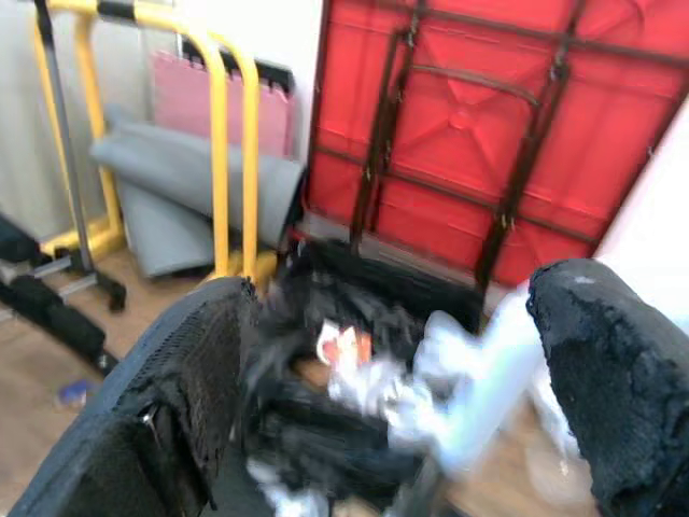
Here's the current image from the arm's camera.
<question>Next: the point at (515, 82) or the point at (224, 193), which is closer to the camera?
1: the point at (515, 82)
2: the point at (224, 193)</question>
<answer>1</answer>
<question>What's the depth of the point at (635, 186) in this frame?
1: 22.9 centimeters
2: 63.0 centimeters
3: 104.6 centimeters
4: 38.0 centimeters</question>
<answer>3</answer>
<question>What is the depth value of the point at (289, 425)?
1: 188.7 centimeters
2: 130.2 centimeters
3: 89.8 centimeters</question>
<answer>3</answer>
